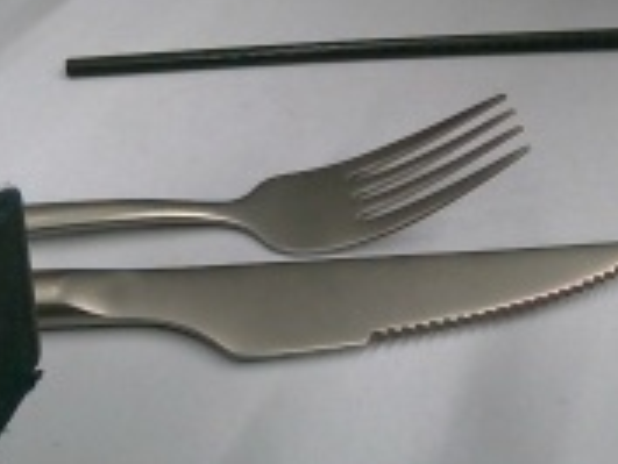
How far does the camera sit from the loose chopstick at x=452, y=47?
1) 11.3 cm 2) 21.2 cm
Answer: 2) 21.2 cm
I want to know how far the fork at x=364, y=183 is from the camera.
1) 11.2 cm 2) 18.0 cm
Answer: 2) 18.0 cm
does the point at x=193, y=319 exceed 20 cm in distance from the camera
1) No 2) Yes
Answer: 1) No
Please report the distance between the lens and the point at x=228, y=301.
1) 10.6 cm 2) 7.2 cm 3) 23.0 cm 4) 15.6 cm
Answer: 4) 15.6 cm
